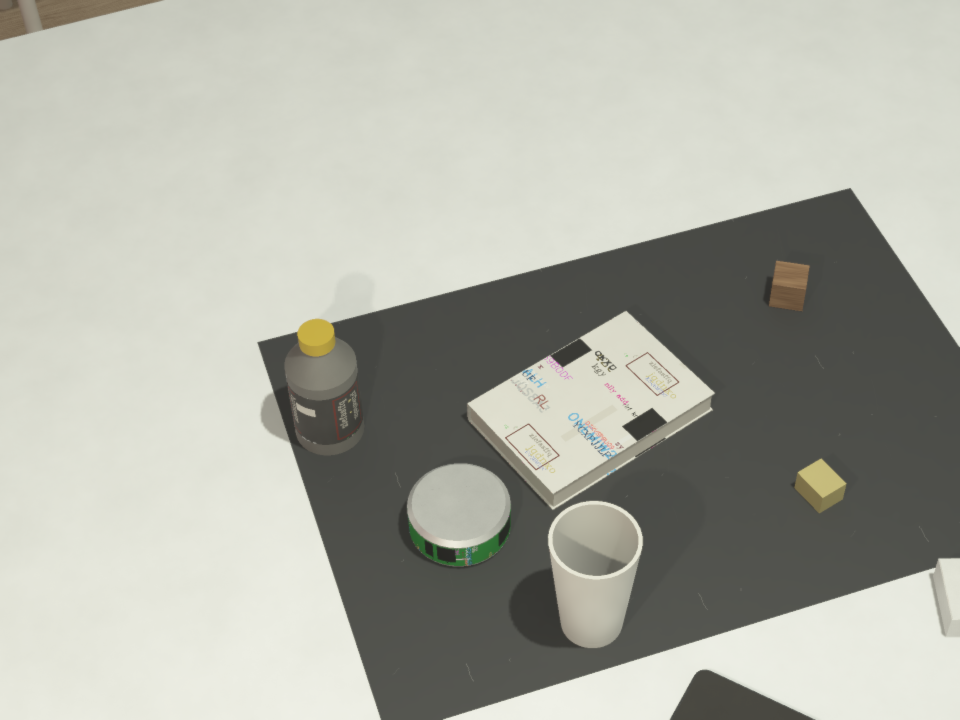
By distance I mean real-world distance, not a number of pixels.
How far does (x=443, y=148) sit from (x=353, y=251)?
165 mm

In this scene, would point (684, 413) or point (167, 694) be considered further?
point (684, 413)

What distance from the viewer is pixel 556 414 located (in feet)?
4.816

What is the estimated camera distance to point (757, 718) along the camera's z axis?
1.293m

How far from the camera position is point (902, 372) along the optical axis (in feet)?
4.983

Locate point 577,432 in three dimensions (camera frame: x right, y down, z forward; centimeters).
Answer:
(8.3, 6.2, 145.5)

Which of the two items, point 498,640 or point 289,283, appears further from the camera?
point 289,283

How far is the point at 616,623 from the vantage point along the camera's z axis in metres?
1.324

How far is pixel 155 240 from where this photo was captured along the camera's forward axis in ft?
5.415

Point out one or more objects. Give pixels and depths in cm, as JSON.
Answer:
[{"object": "block", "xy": [820, 485], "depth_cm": 141.4}, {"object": "can", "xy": [459, 514], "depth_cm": 138.9}]

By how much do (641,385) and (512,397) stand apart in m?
0.113

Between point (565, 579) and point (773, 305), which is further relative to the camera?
point (773, 305)

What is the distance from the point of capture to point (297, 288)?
1.605 m

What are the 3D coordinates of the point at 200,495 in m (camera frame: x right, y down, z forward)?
(-0.238, 0.115, 1.452)

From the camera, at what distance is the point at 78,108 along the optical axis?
1779 mm

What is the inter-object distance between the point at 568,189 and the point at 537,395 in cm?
28.4

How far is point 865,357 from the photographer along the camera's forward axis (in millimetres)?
1531

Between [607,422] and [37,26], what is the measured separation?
1.774 m
